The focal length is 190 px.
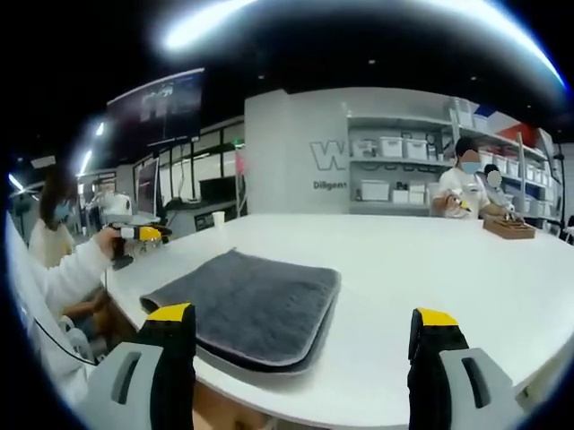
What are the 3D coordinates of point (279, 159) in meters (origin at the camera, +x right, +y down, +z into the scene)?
(-0.279, -1.087, 3.135)

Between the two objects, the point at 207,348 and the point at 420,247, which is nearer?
the point at 207,348

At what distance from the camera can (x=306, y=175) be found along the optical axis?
9.954ft

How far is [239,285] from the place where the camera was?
0.401 metres

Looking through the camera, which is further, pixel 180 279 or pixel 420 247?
pixel 420 247

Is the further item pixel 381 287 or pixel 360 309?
pixel 381 287

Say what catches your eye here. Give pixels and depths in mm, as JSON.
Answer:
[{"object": "dark grey towel", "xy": [247, 300], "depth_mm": 342}]

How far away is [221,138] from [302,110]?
2.059 meters

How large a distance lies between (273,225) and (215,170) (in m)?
3.715

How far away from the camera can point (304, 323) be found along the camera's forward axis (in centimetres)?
27.3

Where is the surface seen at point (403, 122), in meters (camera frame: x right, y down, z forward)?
(1.501, -1.396, 2.072)

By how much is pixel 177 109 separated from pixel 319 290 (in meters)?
0.867

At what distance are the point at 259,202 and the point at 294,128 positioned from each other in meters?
1.472

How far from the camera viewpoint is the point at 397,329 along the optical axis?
0.777 ft

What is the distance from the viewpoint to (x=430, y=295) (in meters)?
0.301

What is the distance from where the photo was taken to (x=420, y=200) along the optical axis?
2.229 meters

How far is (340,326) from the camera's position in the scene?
26.8 centimetres

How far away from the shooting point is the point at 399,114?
2.372 meters
